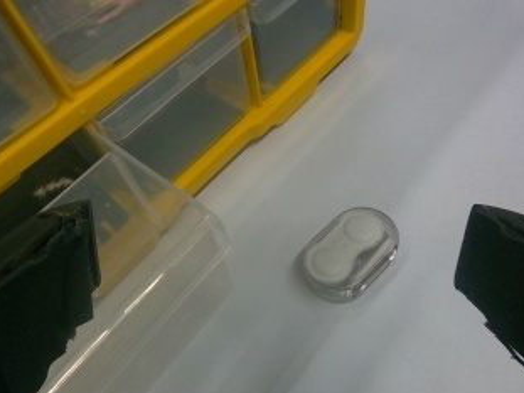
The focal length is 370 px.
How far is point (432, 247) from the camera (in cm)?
23.0
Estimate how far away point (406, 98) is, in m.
0.305
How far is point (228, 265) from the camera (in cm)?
24.7
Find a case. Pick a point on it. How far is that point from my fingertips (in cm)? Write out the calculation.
Where the fingertips would meet: at (273, 227), depth ≈ 11.4 cm
Case: at (347, 253), depth ≈ 21.7 cm
Forward = object depth - fingertip depth = 21.7 - 11.4 = 10.3 cm
Right of the fingertips ≈ 5.3 cm
Down from the fingertips ≈ 2.3 cm
Distance = sqrt(forward^2 + right^2 + down^2) = sqrt(10.3^2 + 5.3^2 + 2.3^2) = 11.8 cm
